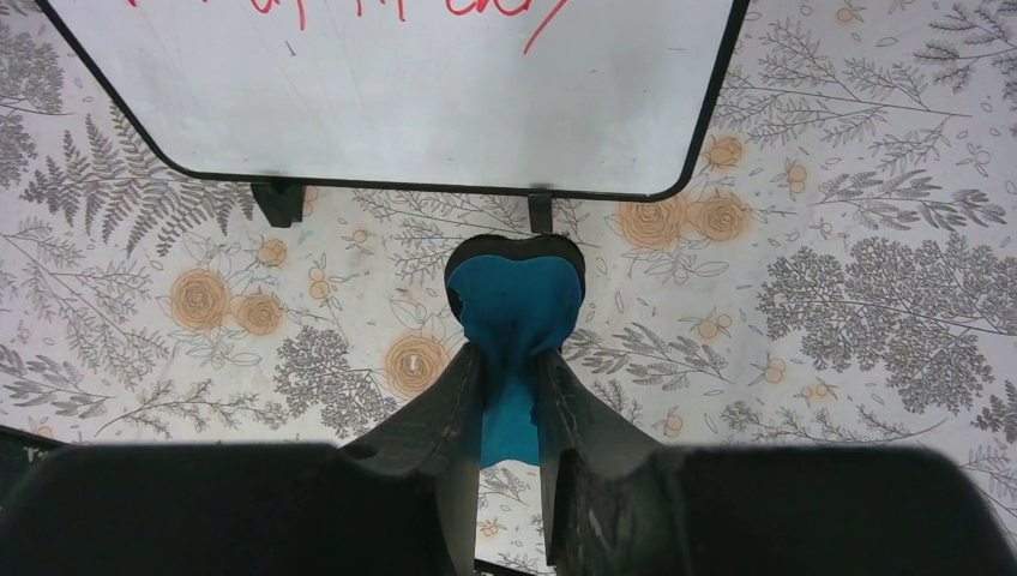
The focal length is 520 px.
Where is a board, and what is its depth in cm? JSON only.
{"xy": [510, 95], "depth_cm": 23.9}
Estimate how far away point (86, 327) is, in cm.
33.4
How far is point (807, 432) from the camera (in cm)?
31.0
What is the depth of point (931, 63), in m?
0.30
